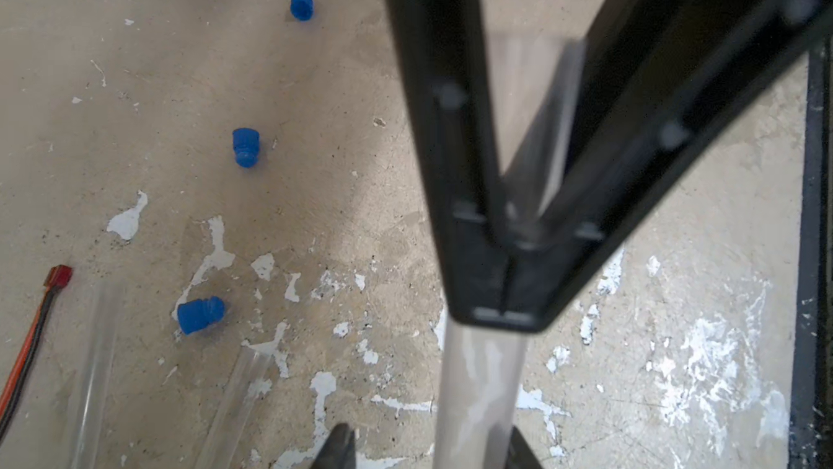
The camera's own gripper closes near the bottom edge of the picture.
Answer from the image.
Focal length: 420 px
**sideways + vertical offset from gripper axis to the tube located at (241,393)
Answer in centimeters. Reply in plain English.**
To line the gripper up with the tube located at (241,393) in its own frame, it should move 10 cm to the left and 9 cm down.

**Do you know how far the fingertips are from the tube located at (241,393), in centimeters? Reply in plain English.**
The tube located at (241,393) is located 16 cm from the end effector's fingertips.

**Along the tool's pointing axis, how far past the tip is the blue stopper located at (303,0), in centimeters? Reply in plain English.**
Along the gripper's pointing direction, the blue stopper located at (303,0) lies ahead of the fingertips by 27 cm.

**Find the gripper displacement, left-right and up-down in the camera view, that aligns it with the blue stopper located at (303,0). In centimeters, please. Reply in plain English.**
The sideways and vertical offset from the gripper's axis to the blue stopper located at (303,0) is 9 cm to the left and 8 cm up.

